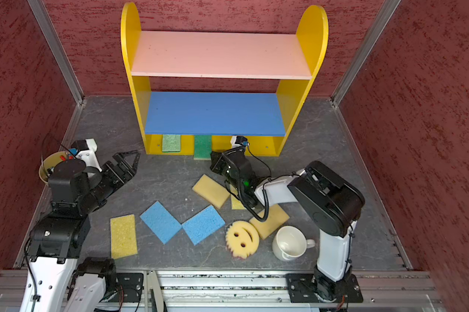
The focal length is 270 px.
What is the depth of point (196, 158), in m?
1.006
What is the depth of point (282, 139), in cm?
96.2
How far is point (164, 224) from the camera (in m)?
0.853
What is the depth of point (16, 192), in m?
0.844
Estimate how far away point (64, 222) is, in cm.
47.8
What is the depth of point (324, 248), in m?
0.616
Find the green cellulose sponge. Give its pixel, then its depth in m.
(170, 142), 1.039 m
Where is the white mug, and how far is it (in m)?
(289, 243), 0.828 m
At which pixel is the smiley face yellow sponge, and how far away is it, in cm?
(242, 237), 81.7 cm
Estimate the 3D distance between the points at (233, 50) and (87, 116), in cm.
71.3
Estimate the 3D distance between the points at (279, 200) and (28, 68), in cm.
88.5
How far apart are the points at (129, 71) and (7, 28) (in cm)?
41.5
